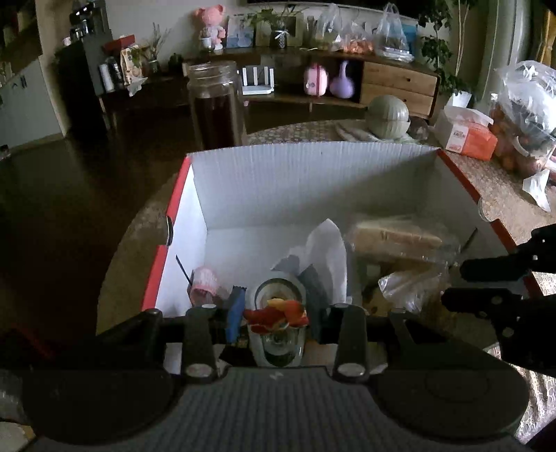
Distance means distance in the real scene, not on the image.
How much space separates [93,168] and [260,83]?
4.326 ft

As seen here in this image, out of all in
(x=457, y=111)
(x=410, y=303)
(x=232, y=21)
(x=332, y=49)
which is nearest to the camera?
(x=410, y=303)

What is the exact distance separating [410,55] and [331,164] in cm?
170.0

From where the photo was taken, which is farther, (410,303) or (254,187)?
(254,187)

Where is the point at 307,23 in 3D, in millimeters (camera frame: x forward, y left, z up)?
(1331, -215, 1398)

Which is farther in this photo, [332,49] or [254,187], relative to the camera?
[332,49]

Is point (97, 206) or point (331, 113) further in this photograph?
point (331, 113)

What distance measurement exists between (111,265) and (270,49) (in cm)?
168.4

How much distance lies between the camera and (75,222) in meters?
1.127

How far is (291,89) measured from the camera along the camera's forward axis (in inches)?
63.80

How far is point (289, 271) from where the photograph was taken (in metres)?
0.226

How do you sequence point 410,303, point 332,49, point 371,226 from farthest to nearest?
point 332,49, point 371,226, point 410,303

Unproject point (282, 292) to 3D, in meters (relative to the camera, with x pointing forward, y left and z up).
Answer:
(0.205, -0.006, -0.049)

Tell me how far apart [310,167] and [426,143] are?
1.255 ft

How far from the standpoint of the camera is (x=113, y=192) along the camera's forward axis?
4.147 feet

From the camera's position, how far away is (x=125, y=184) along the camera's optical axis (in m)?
1.300

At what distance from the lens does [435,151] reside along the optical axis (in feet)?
0.801

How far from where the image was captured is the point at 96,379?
0.046 metres

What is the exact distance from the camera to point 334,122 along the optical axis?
514 millimetres

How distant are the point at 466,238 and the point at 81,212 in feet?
5.286

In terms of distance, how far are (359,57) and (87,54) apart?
2.018m

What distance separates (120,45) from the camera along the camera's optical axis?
1396 mm

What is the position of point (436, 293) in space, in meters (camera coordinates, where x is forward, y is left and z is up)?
(0.172, -0.126, -0.048)
